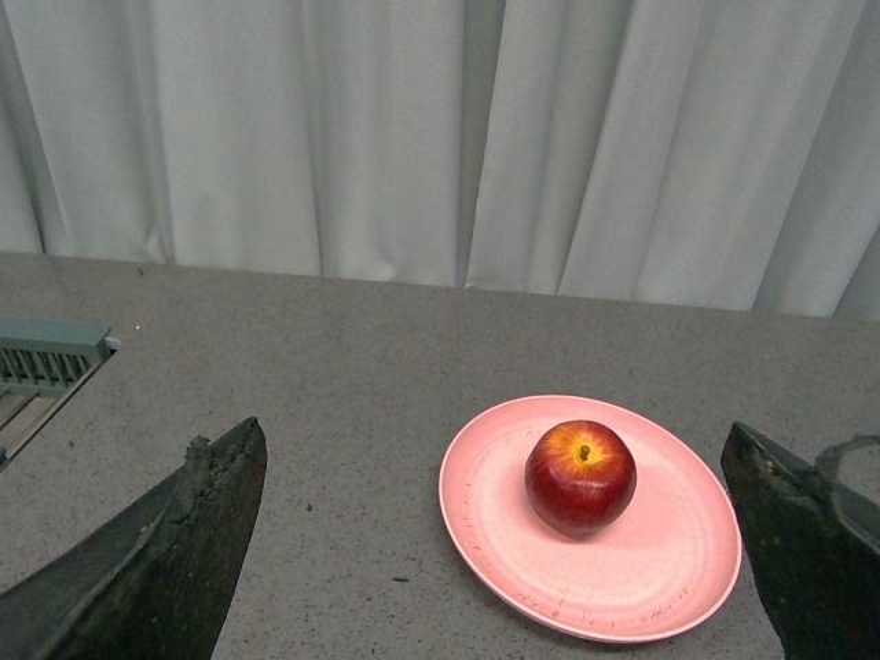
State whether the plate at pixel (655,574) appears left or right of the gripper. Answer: I'd say right.
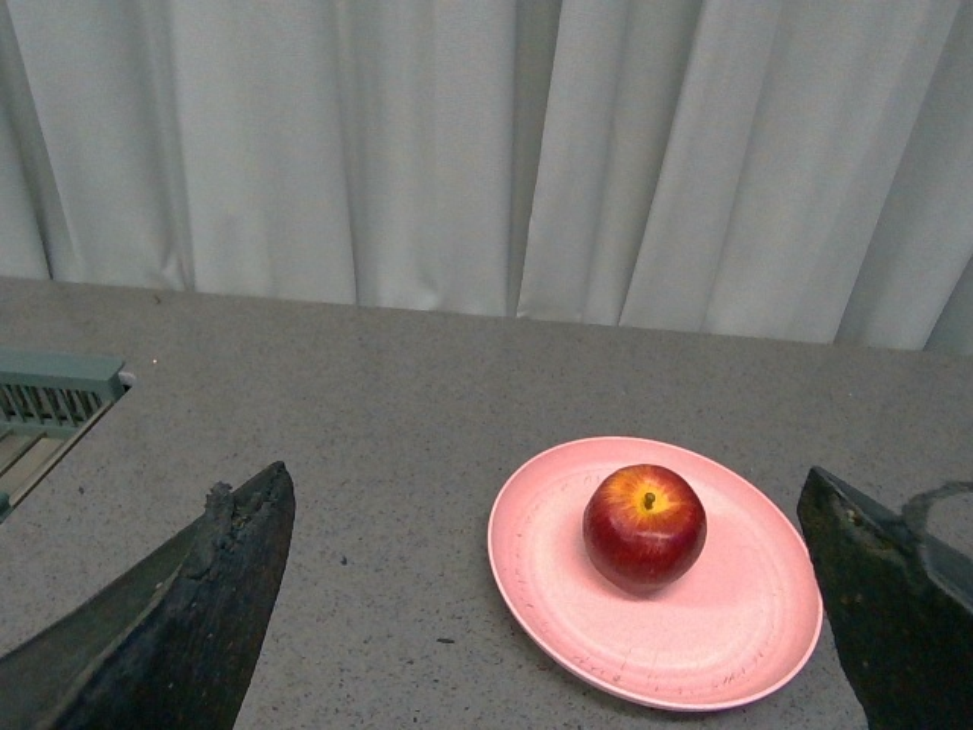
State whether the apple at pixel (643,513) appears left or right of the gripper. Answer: I'd say right.
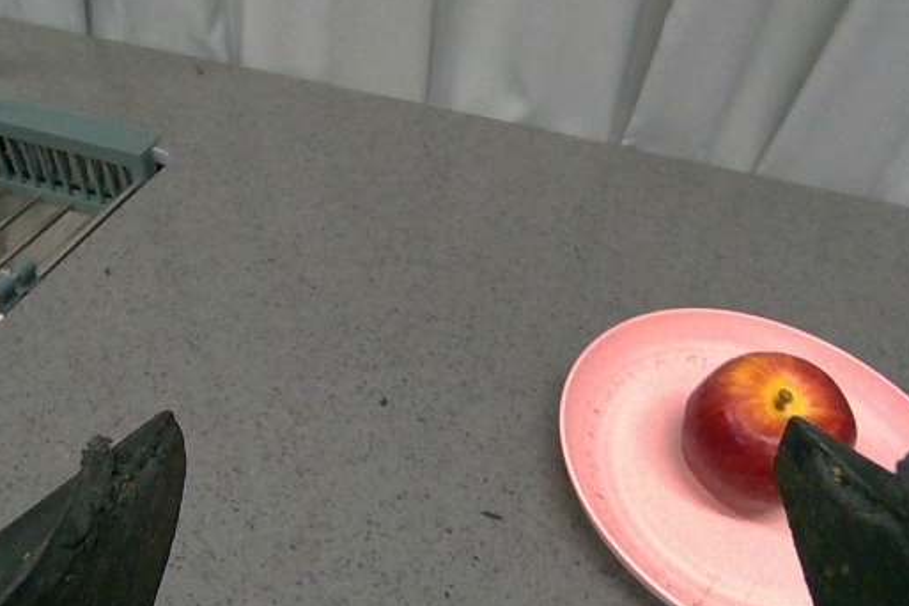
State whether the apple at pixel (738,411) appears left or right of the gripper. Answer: I'd say right.
